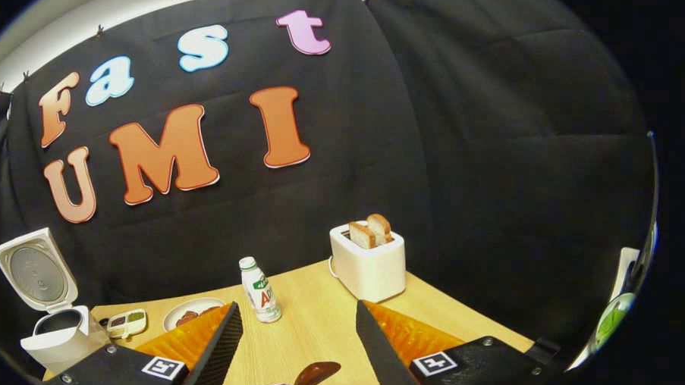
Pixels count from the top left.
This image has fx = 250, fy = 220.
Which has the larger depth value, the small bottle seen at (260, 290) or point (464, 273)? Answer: Point (464, 273) is more distant.
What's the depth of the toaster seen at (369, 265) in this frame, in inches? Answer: 18.9 inches or so.
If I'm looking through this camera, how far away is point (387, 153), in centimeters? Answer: Estimated at 94.2 centimeters.
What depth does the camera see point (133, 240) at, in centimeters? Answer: Maybe 61.7 centimeters.
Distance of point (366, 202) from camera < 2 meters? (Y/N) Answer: Y.
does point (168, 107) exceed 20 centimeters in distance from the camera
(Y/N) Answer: Y.
